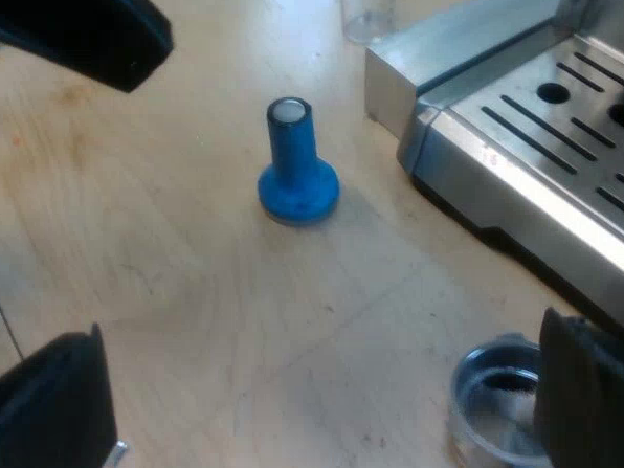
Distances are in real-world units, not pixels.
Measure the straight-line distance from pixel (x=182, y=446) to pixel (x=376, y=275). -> Best guess: 14 cm.
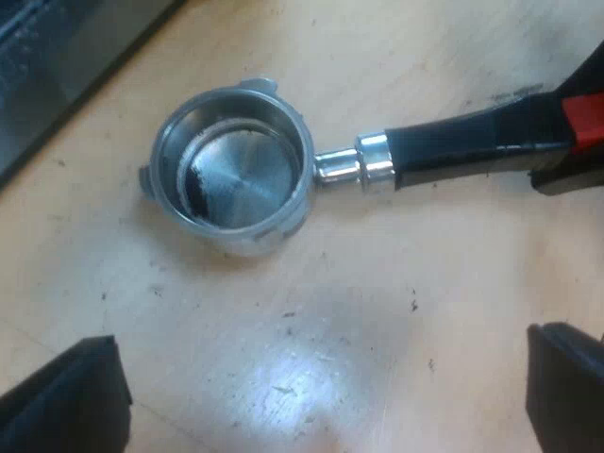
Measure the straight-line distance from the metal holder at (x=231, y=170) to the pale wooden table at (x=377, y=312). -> Best guess: 9 cm.
